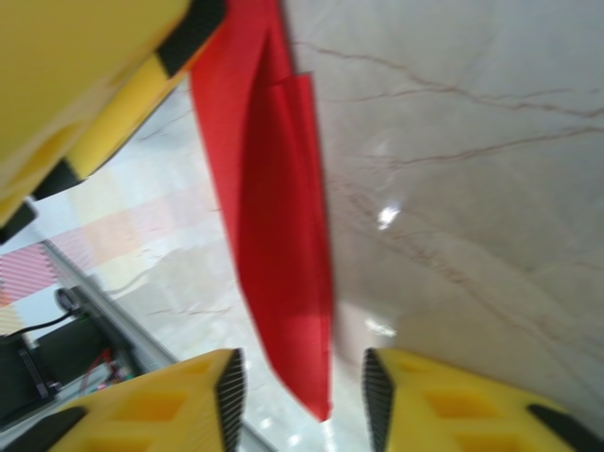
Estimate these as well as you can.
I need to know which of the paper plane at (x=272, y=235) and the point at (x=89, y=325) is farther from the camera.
point at (x=89, y=325)
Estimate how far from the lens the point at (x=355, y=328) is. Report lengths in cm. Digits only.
10.1
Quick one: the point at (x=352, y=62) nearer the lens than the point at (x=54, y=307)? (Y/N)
Y
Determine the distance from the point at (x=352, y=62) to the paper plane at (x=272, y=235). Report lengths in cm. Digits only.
5.0
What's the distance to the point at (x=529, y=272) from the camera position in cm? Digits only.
6.1
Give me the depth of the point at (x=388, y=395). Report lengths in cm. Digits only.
7.1
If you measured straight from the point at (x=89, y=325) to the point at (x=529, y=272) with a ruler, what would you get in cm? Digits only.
47.5
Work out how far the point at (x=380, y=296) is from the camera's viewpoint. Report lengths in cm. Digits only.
8.9
